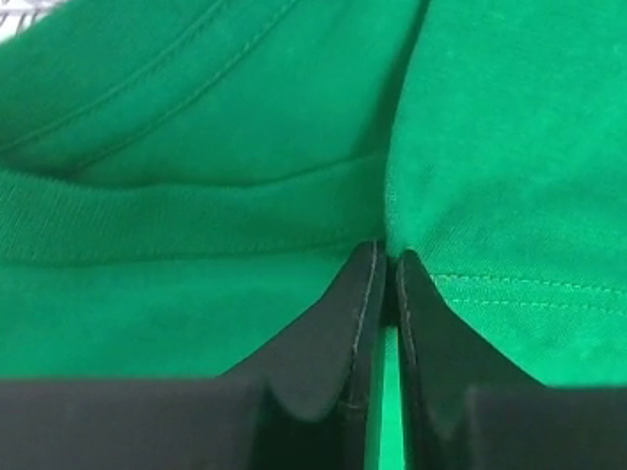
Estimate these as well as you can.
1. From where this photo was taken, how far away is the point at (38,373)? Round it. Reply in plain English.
It's 6 inches away.
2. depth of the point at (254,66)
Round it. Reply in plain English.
5 inches or so.
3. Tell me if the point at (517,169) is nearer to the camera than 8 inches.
yep
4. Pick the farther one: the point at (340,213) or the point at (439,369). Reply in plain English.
That would be the point at (340,213).
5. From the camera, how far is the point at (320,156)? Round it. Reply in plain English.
Roughly 6 inches.
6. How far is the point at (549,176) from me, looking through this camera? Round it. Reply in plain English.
Depth: 6 inches.
